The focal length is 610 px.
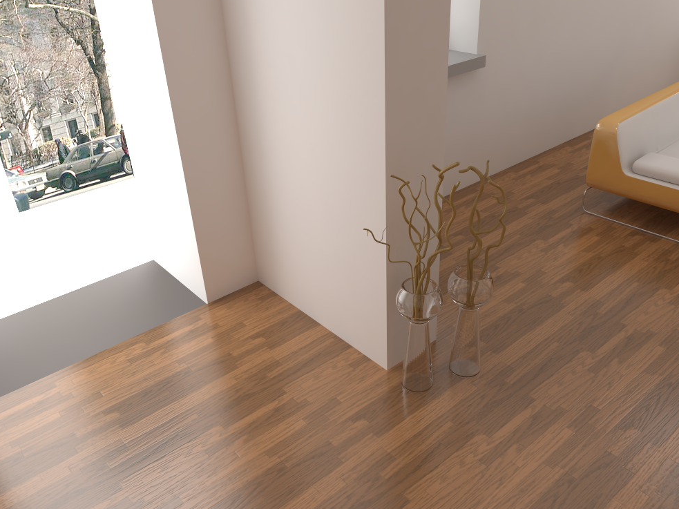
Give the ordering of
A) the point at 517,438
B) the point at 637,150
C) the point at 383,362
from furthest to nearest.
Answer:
1. the point at 637,150
2. the point at 383,362
3. the point at 517,438

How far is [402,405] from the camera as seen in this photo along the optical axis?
2756 millimetres

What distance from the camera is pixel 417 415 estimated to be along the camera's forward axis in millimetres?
2698

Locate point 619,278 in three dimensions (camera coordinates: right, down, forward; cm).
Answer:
(162, 14, 356)

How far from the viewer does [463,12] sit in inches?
167

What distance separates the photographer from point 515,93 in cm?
474

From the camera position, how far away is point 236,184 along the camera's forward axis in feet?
11.0

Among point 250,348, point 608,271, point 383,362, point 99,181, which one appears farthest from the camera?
point 99,181

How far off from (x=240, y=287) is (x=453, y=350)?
1383mm

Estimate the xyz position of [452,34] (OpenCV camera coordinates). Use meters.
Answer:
(0.81, -1.56, 4.37)

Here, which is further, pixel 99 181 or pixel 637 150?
pixel 99 181

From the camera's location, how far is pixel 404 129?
2.43 meters

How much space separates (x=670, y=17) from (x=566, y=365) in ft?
15.2

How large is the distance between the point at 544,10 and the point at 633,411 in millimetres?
3183

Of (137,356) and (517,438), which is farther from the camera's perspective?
(137,356)

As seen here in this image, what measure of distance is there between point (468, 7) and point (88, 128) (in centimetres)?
302

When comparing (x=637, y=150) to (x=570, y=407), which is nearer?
(x=570, y=407)

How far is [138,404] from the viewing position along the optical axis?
283 centimetres

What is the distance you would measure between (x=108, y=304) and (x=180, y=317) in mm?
778

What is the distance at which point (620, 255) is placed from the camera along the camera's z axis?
3.78 m

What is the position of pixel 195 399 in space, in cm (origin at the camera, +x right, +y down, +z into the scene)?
(-67, 67, 284)

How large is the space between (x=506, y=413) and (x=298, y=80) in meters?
1.72

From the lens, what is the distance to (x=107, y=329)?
398cm
